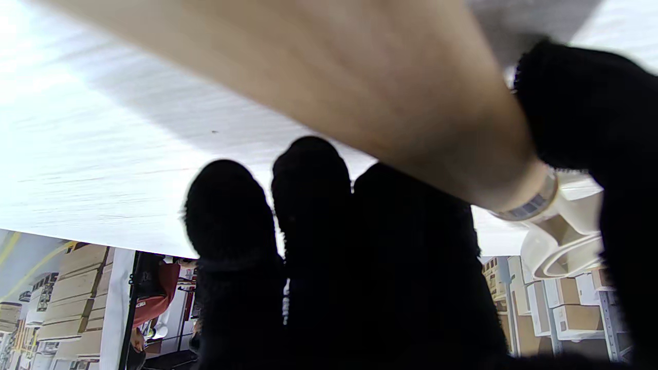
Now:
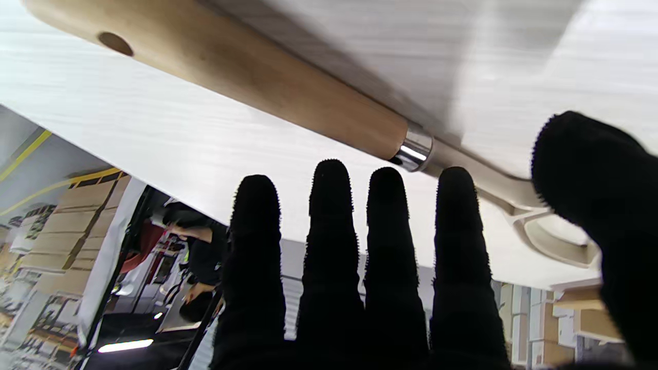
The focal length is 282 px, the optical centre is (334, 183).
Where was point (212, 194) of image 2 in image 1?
[152, 244]
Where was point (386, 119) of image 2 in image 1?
moved
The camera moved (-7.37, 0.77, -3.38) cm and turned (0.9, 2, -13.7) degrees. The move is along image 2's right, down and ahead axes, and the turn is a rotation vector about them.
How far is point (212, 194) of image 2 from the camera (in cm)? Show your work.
Same point in image 1: (152, 244)
Lens distortion: small
Without the rotation = (152, 244) rotated by (-0.9, -2, 13.7) degrees = (127, 203)
Shift in x = 127 - 212 = -85 px
Pixels from centre = 127 - 334 = -207 px
Depth = (focal length × move right - pixels from centre × move ahead) / shift = (282 × (-7.37) - (-207) × (-3.38)) / (-85) = (-2078.34 - 699.66) / (-85) = -2778 / (-85) = 32.7 cm
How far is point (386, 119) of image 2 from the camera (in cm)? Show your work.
Same point in image 1: it moved, so can't triangulate
Estimated depth ≈ 13.1 cm
